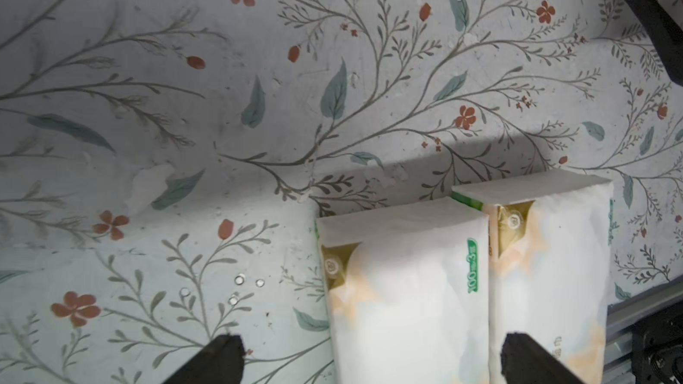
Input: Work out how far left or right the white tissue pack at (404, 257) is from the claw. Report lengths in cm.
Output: right 1.1cm
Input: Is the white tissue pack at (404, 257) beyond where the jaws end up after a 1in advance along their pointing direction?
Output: yes
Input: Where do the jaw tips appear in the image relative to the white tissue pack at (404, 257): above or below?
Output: below
